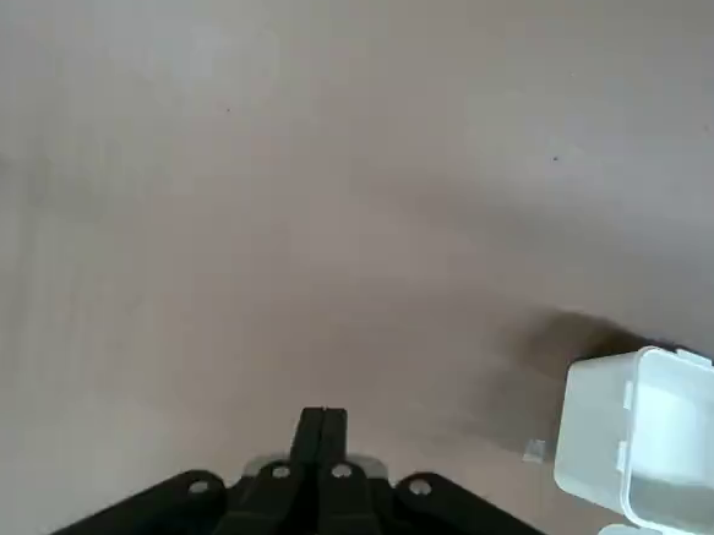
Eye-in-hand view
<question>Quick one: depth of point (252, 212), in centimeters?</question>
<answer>44.5 cm</answer>
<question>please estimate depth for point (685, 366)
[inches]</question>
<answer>18.0 in</answer>
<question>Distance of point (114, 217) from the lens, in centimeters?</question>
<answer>44.1 cm</answer>
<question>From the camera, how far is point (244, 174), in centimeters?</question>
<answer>43.4 cm</answer>
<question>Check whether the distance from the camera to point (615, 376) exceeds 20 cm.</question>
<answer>yes</answer>
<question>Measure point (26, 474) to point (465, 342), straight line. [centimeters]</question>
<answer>51.5 cm</answer>
